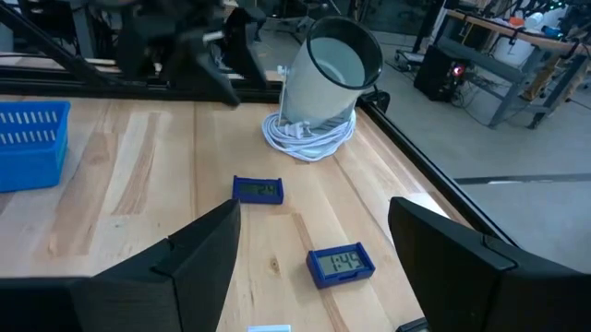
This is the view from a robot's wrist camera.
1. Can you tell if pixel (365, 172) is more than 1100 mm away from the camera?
no
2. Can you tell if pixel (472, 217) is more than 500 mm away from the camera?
no
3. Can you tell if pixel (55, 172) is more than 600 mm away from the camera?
no
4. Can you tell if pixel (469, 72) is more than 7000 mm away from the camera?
no
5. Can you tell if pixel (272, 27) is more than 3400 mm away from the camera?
yes
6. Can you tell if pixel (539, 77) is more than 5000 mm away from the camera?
no
